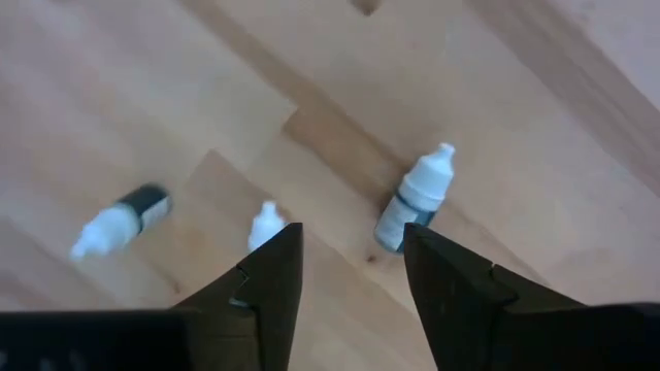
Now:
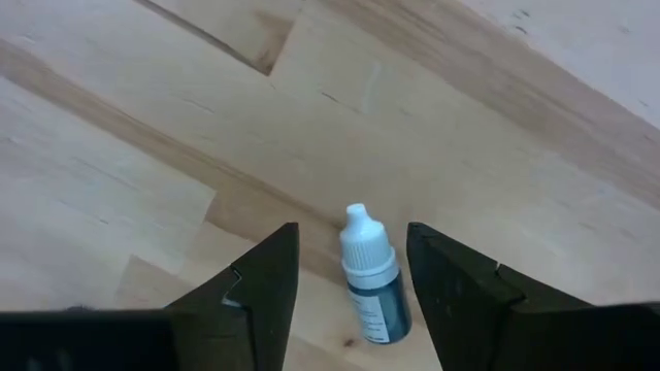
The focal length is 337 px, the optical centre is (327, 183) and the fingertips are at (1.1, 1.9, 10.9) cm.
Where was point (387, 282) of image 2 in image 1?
[432, 210]
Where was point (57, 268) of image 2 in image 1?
[143, 147]
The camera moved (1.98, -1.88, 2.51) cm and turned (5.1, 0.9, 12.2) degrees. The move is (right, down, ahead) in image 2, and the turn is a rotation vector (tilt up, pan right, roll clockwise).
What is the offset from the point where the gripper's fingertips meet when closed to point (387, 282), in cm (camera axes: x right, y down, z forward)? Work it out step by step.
Match in image 1: (432, 210)
Lens distortion: small
Corrected for the turn = (432, 210) rotated by (-5.1, -0.9, -12.2) degrees = (434, 218)
Disparity in y = 218 - 282 = -64 px
Pixels from centre = 218 - 183 = 35 px
Depth = (focal length * move down - pixels from centre * move ahead) / disparity = (337 * (-1.88) - 35 * 2.51) / (-64) = (-633.56 - 87.85) / (-64) = -721.41 / (-64) = 11.3 cm
Right of the camera = (x - centre x) * depth / focal length = (387 - 327) * 11.3 / 337 = 2.0 cm
Down from the camera = (y - centre y) * depth / focal length = (282 - 183) * 11.3 / 337 = 3.3 cm
Offset = (right, down, depth) - fingertips = (2.0, 3.3, 11.3) - (1.1, 1.9, 10.9) = (0.9, 1.4, 0.4) cm
Between the fingers? maybe
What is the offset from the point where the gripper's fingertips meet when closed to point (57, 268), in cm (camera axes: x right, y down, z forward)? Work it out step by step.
Match in image 1: (143, 147)
Lens distortion: small
Corrected for the turn = (143, 147) rotated by (-5.1, -0.9, -12.2) degrees = (136, 217)
Disparity in x = 136 - 57 = 79 px
Pixels from centre = 136 - 327 = -191 px
Depth = (focal length * move right - pixels from centre * move ahead) / disparity = (337 * 1.98 - (-191) * 2.51) / 79 = (667.26 - (-479.41)) / 79 = 1146.67 / 79 = 14.5 cm
Right of the camera ≈ -11.8 cm
Down from the camera ≈ 3.8 cm
Offset = (right, down, depth) - fingertips = (-11.8, 3.8, 14.5) - (1.1, 1.9, 10.9) = (-12.9, 1.9, 3.6) cm
Between the fingers? no
